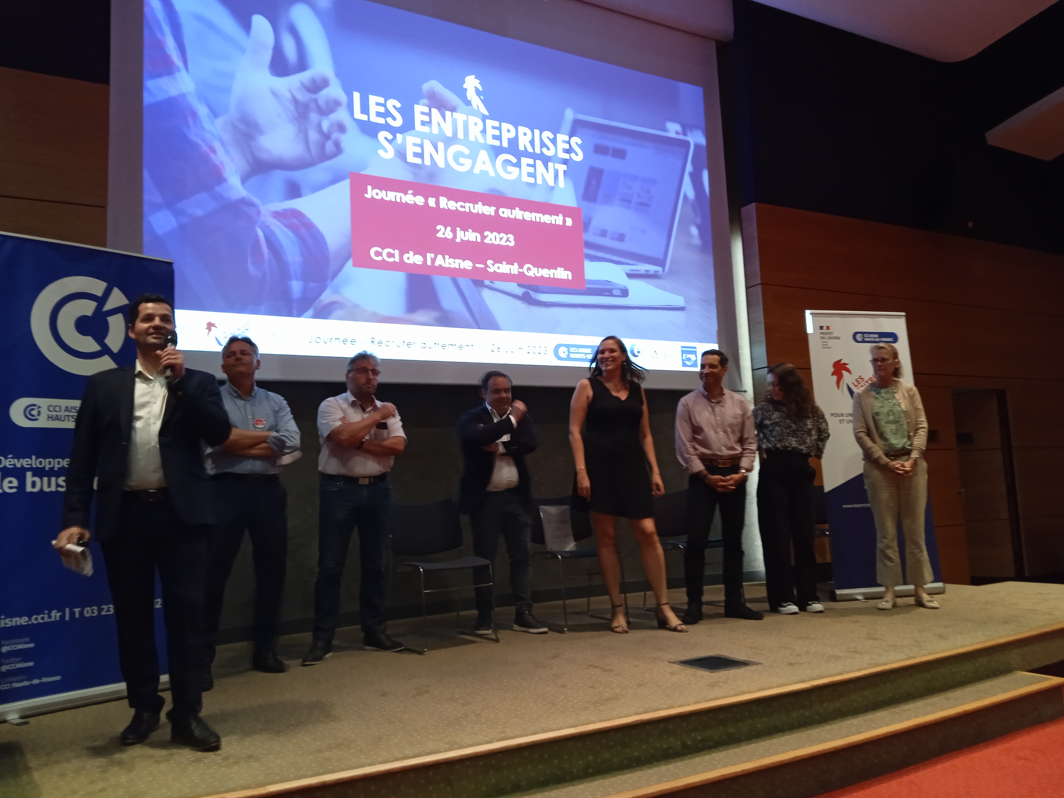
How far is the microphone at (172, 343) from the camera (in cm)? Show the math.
Edge pixels: (173, 330), (167, 371)
True size across the line of sight: about 16.0 cm
Apparent size = sqrt((173 - 167)^2 + (371 - 330)^2) = 41 px
Focal length: about 860 px
Depth = focal length * true size / apparent size = 860 * 16.0 / 41 = 335.6 cm
